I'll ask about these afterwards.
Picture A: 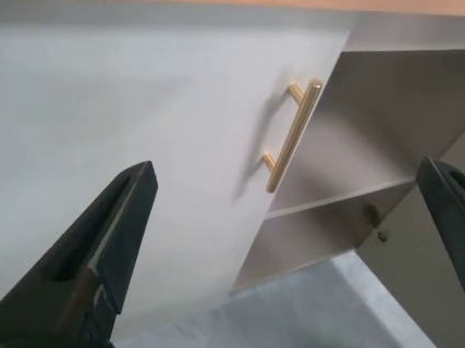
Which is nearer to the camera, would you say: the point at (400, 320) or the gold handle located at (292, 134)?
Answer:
Should be the gold handle located at (292, 134).
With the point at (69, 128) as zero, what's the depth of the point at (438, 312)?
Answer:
18.2 inches more distance.
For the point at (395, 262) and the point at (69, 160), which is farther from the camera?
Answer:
The point at (395, 262) is farther.
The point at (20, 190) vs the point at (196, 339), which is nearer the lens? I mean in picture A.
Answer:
The point at (20, 190) is closer to the camera.
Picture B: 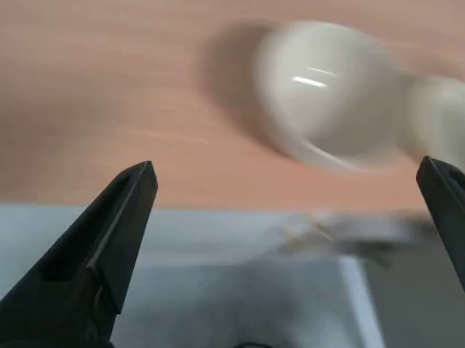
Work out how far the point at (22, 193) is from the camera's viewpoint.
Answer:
Its depth is about 9.4 inches.
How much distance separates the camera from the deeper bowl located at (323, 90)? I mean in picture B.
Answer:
Looks like 13.6 inches.
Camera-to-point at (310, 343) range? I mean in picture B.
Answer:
Maybe 40.6 inches.
